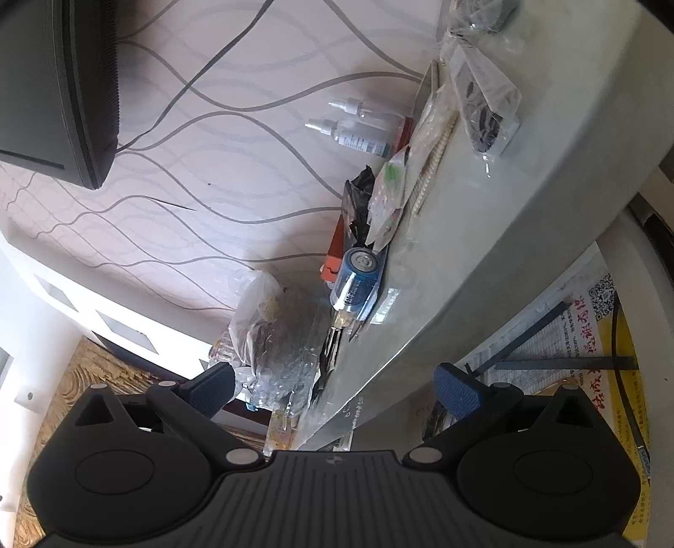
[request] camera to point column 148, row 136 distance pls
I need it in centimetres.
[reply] 51.9
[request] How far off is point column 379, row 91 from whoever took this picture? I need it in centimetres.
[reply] 39.1
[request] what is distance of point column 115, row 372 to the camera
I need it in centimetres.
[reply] 220.4
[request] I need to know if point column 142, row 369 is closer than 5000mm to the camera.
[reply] yes
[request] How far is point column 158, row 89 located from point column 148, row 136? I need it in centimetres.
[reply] 12.2
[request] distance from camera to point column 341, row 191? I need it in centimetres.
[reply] 55.8
